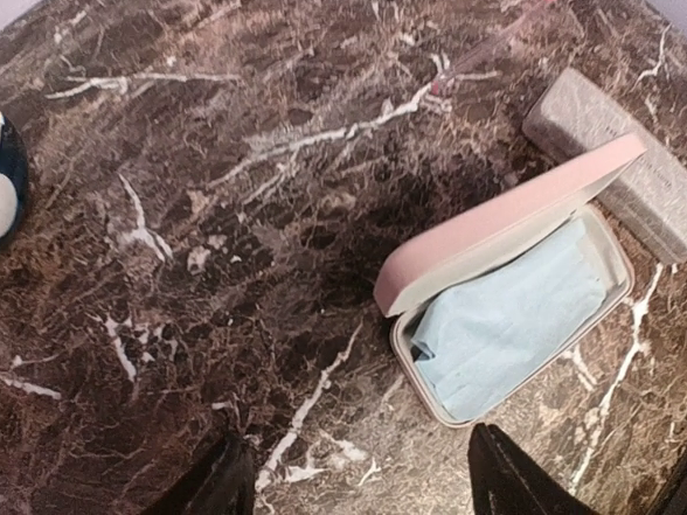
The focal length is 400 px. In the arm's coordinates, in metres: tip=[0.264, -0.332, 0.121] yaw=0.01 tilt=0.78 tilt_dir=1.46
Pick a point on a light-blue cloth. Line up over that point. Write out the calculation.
Light-blue cloth: pixel (494, 327)
Going straight down, the gripper lands at: (337, 414)
Error right in the picture ≈ 0.085 m
Error up in the picture ≈ 0.043 m
Picture right, in the arm's axes = (cos(yaw), sin(yaw)) = (cos(0.01), sin(0.01)) = (1.000, 0.010)
Picture up, in the arm's axes = (-sin(yaw), cos(yaw)) = (-0.010, 1.000)
Move = error right × picture right + error up × picture up = 0.085 × (1.000, 0.010) + 0.043 × (-0.010, 1.000) = (0.085, 0.044) m
Goal = tip + move = (0.264, -0.332) + (0.085, 0.044) = (0.349, -0.288) m
Length of the move = √(0.085² + 0.044²) = 0.096 m
Already lined up (within 0.02 m)? 0.096 ≥ 0.02, so no
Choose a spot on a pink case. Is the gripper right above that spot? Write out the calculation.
Pink case: pixel (481, 239)
Going straight down, the gripper lands at: (337, 414)
Error right in the picture ≈ 0.050 m
Error up in the picture ≈ 0.068 m
Picture right, in the arm's axes = (cos(yaw), sin(yaw)) = (cos(0.01), sin(0.01)) = (1.000, 0.010)
Picture up, in the arm's axes = (-sin(yaw), cos(yaw)) = (-0.010, 1.000)
Move = error right × picture right + error up × picture up = 0.050 × (1.000, 0.010) + 0.068 × (-0.010, 1.000) = (0.049, 0.069) m
Goal = tip + move = (0.264, -0.332) + (0.049, 0.069) = (0.313, -0.263) m
Length of the move = √(0.049² + 0.069²) = 0.085 m
Lined up (within 0.02 m)? 0.085 ≥ 0.02, so no
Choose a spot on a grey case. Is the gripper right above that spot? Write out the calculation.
Grey case: pixel (658, 199)
Going straight down, the gripper lands at: (337, 414)
Error right in the picture ≈ 0.217 m
Error up in the picture ≈ 0.117 m
Picture right, in the arm's axes = (cos(yaw), sin(yaw)) = (cos(0.01), sin(0.01)) = (1.000, 0.010)
Picture up, in the arm's axes = (-sin(yaw), cos(yaw)) = (-0.010, 1.000)
Move = error right × picture right + error up × picture up = 0.217 × (1.000, 0.010) + 0.117 × (-0.010, 1.000) = (0.216, 0.119) m
Goal = tip + move = (0.264, -0.332) + (0.216, 0.119) = (0.480, -0.213) m
Length of the move = √(0.216² + 0.119²) = 0.247 m
Lined up (within 0.02 m)? 0.247 ≥ 0.02, so no
